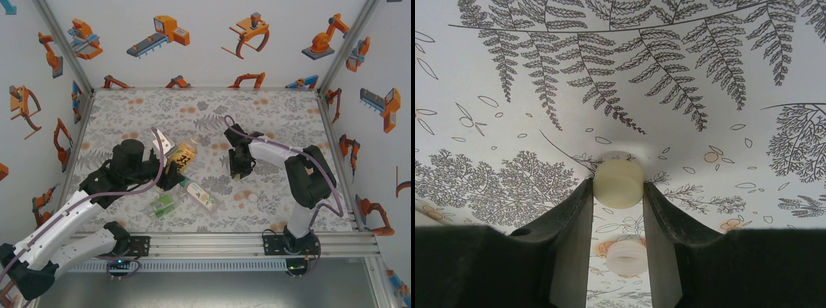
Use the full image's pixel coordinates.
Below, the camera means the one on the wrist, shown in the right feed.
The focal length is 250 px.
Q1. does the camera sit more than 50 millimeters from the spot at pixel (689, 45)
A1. yes

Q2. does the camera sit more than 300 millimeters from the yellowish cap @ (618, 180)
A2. no

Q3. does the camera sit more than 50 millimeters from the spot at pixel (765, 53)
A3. yes

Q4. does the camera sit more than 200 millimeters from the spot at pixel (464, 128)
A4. no

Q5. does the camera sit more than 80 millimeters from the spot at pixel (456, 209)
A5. yes

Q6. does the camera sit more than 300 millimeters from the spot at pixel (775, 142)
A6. no

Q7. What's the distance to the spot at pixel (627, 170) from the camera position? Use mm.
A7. 138

